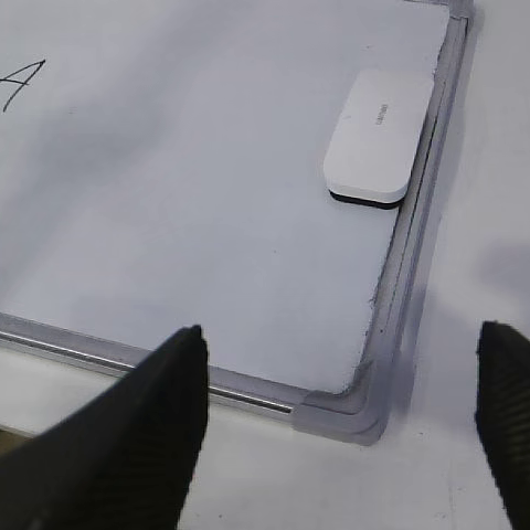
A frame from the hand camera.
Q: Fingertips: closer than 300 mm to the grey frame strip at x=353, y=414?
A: Yes.
